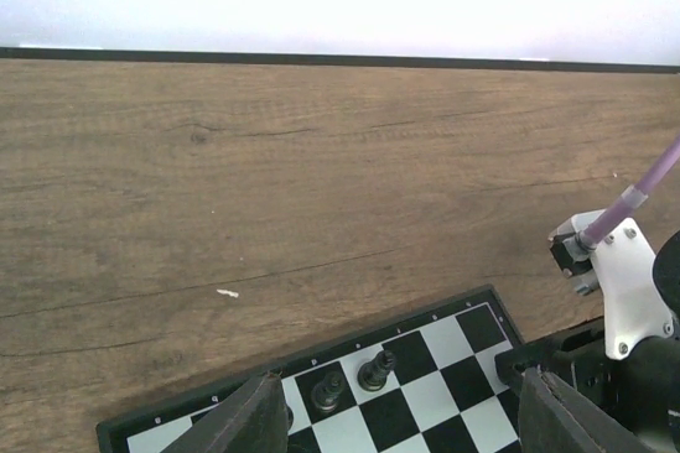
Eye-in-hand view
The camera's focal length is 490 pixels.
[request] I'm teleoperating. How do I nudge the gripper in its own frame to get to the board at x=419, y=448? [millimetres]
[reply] right by 11, down by 186, forward by 148
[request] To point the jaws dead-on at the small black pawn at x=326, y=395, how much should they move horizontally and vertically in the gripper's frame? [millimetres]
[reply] left by 47, down by 147
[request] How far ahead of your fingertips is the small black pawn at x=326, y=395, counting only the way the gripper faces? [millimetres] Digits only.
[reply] 154
